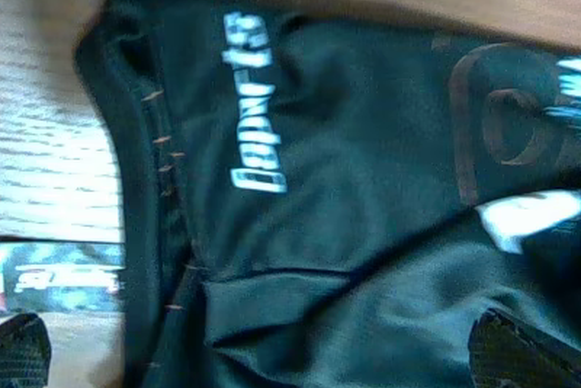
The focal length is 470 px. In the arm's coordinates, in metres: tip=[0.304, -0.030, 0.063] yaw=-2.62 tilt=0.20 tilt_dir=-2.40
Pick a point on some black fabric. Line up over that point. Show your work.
Black fabric: pixel (333, 141)
Where the gripper would land: (220, 196)
Gap right in the image: about 0.036 m
Gap up in the image: about 0.017 m
Image right, in the arm's axes = (cos(yaw), sin(yaw)) = (cos(-2.62), sin(-2.62)) = (-0.867, -0.498)
Image up, in the arm's axes = (-sin(yaw), cos(yaw)) = (0.498, -0.867)
Move = gap right * image right + gap up * image up = 0.036 * (-0.867, -0.498) + 0.017 * (0.498, -0.867) = (-0.023, -0.033) m
Goal = tip + move = (0.304, -0.030) + (-0.023, -0.033) = (0.281, -0.063) m
Distance to move = sqrt((-0.023)^2 + (-0.033)^2) = 0.040 m
Lined up before the move (within 0.02 m)? 0.040 >= 0.02, so no
